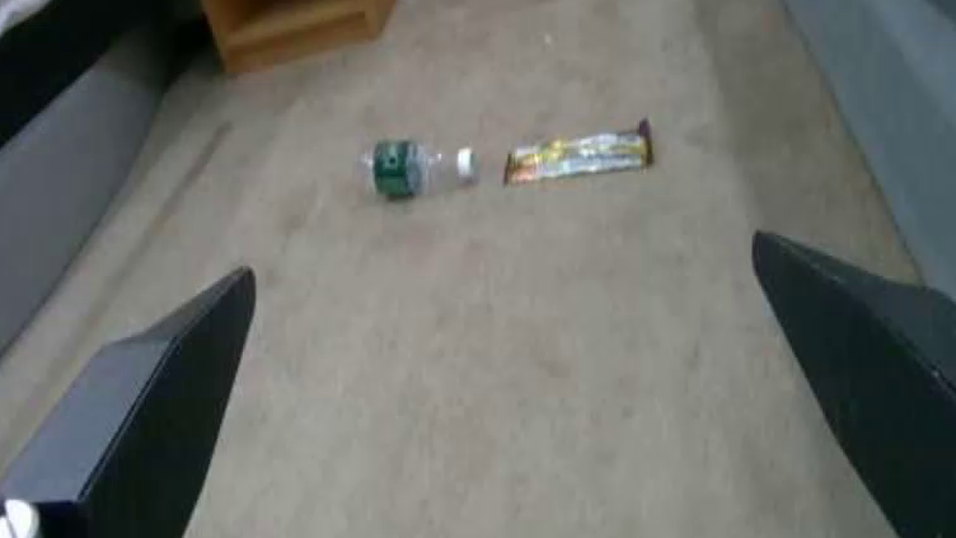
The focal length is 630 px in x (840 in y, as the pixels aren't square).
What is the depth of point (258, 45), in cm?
147.5
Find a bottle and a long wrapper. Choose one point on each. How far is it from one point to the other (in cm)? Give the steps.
Bottle: at (403, 168), depth ≈ 91.3 cm
Long wrapper: at (610, 151), depth ≈ 87.0 cm
Offset in the image plane ≈ 29.1 cm
Depth offset = 91.3 − 87.0 = 4.3 cm
Straight-line distance = √(offset in the image plane² + depth offset²) = √(29.1² + 4.3²) = 29.4 cm
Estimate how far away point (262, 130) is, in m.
1.251
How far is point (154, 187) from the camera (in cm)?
120.6
